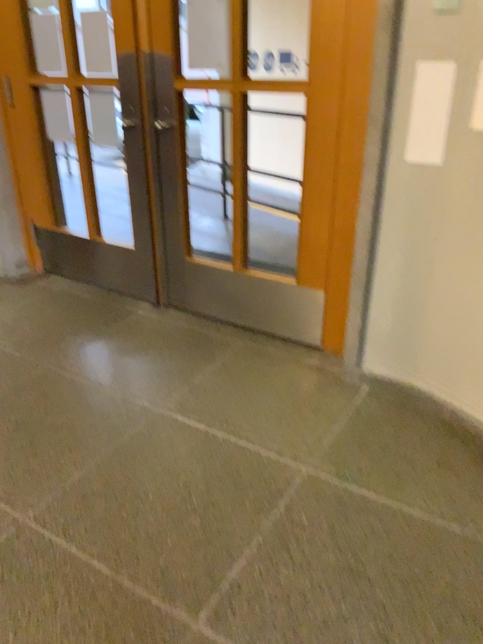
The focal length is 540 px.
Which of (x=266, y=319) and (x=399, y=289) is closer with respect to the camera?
(x=399, y=289)

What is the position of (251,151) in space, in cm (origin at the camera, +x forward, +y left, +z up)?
(402, -8, 123)

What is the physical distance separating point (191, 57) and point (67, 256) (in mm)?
1554

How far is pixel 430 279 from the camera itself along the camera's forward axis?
6.82 feet

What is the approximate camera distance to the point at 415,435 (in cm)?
207

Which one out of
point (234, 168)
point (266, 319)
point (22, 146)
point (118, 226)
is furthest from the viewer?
point (118, 226)

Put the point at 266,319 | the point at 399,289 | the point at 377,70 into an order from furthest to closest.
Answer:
the point at 266,319
the point at 399,289
the point at 377,70

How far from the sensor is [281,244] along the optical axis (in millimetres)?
4062

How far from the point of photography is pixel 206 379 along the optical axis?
2410 millimetres

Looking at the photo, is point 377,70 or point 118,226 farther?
point 118,226

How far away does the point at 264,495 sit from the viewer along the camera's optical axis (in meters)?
1.80

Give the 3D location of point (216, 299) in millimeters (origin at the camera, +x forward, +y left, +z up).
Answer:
(2934, 132, 85)

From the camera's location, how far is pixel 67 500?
5.86 ft

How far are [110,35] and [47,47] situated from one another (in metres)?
0.48

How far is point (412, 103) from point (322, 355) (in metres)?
1.21

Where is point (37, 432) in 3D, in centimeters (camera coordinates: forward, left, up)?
(210, 79, -46)

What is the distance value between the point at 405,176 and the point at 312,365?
96 centimetres

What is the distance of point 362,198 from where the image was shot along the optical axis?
2.16 meters

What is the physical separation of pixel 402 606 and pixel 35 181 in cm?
306

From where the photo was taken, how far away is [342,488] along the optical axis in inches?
72.0

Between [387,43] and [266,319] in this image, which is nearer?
[387,43]

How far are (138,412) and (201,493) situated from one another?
0.53 metres

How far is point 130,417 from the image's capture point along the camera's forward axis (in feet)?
7.15
